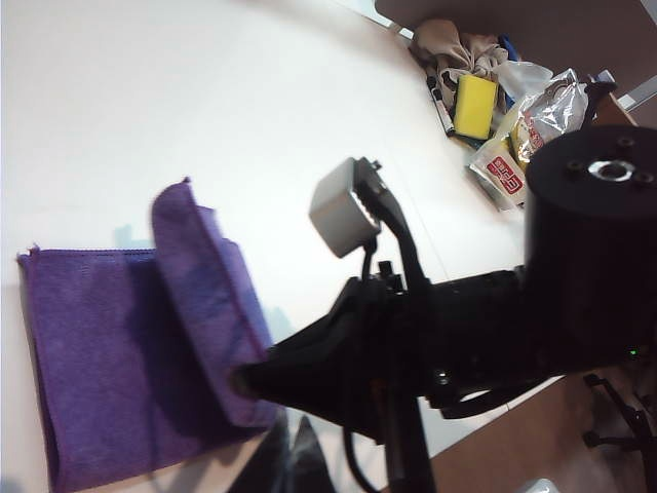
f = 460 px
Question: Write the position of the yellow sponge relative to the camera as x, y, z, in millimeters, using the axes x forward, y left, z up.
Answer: (855, -253, 276)

